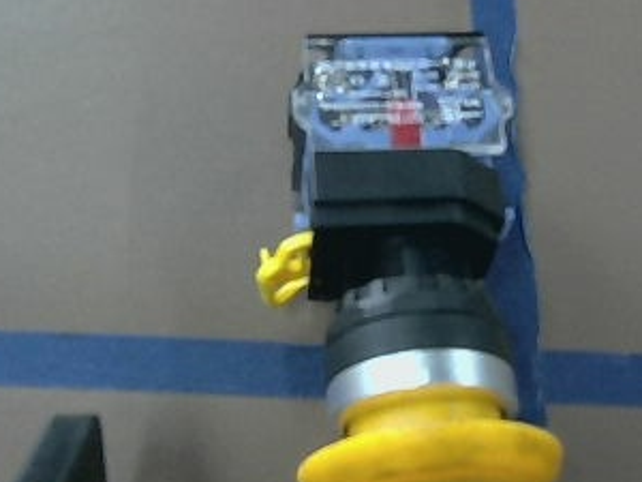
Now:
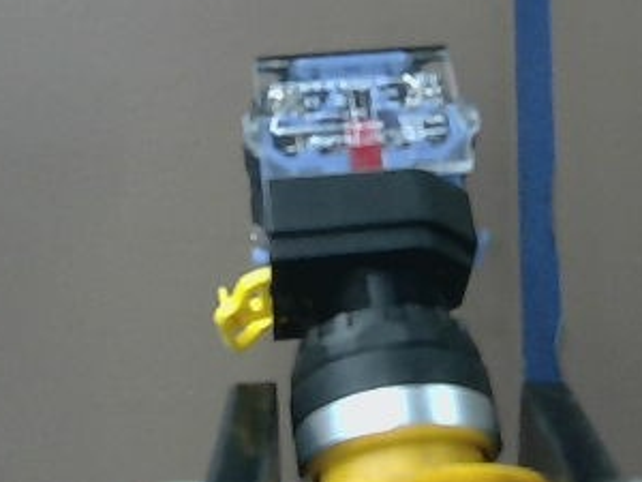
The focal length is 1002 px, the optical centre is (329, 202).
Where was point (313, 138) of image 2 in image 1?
moved
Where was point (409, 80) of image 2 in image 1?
moved
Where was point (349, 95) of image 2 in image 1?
moved
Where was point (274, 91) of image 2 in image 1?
moved
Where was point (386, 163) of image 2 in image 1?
moved
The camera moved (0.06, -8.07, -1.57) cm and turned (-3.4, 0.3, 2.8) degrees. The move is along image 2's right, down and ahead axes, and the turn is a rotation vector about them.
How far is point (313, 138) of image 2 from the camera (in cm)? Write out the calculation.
In image 1: it moved, so can't triangulate
Depth by eye ≈ 15.9 cm
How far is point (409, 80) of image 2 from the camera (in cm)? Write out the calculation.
In image 1: it moved, so can't triangulate
Depth by eye ≈ 16.5 cm
